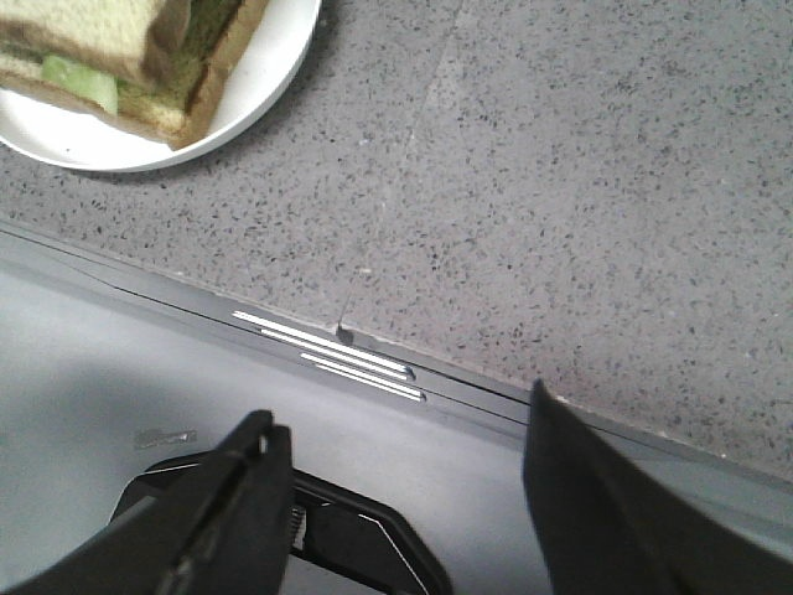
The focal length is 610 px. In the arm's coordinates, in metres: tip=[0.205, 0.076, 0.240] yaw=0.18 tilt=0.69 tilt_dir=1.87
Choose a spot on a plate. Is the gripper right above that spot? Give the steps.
Plate: pixel (53, 135)
Spot straight below the gripper: (467, 482)
Error right in the image ~ -0.175 m
Error up in the image ~ 0.155 m
Image right, in the arm's axes = (cos(yaw), sin(yaw)) = (cos(0.18), sin(0.18)) = (0.984, 0.179)
Image up, in the arm's axes = (-sin(yaw), cos(yaw)) = (-0.179, 0.984)
Move = error right * image right + error up * image up = -0.175 * (0.984, 0.179) + 0.155 * (-0.179, 0.984) = (-0.200, 0.121) m
New position = tip + move = (0.205, 0.076) + (-0.200, 0.121) = (0.005, 0.197) m
Distance to move = sqrt((-0.200)**2 + 0.121**2) = 0.234 m
Lined up (within 0.02 m)? 0.234 >= 0.02, so no
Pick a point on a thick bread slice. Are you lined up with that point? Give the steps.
Thick bread slice: pixel (125, 37)
Spot straight below the gripper: (467, 482)
Error right in the image ~ -0.111 m
Error up in the image ~ 0.160 m
Image right, in the arm's axes = (cos(yaw), sin(yaw)) = (cos(0.18), sin(0.18)) = (0.984, 0.179)
Image up, in the arm's axes = (-sin(yaw), cos(yaw)) = (-0.179, 0.984)
Move = error right * image right + error up * image up = -0.111 * (0.984, 0.179) + 0.160 * (-0.179, 0.984) = (-0.138, 0.138) m
New position = tip + move = (0.205, 0.076) + (-0.138, 0.138) = (0.067, 0.214) m
Distance to move = sqrt((-0.138)**2 + 0.138**2) = 0.195 m
Lined up (within 0.02 m)? 0.195 >= 0.02, so no
